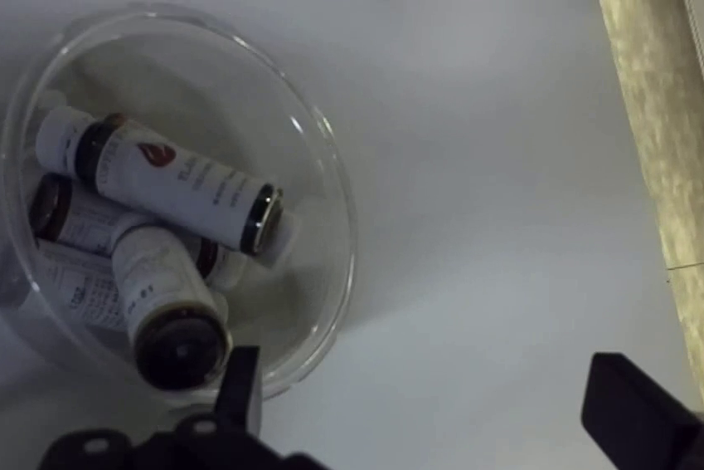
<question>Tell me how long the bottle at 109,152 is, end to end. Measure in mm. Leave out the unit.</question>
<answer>78</answer>
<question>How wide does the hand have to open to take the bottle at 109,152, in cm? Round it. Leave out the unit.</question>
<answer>2</answer>
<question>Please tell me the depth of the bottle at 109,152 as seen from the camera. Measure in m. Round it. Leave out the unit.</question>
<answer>0.19</answer>
